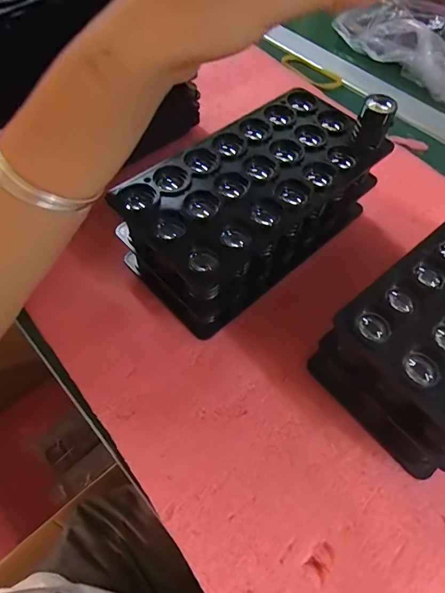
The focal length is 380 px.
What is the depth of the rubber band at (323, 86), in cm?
47.4
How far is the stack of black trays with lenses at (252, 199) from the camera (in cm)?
29.5
